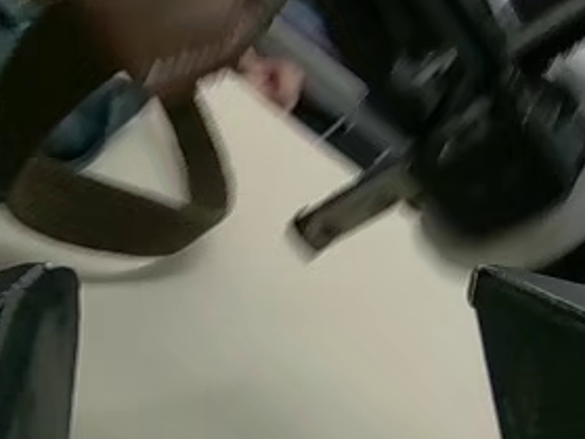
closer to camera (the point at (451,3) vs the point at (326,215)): the point at (451,3)
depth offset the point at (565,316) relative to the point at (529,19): -17.6 cm
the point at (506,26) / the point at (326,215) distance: 8.2 cm
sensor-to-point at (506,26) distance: 24.6 cm
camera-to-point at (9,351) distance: 6.6 cm
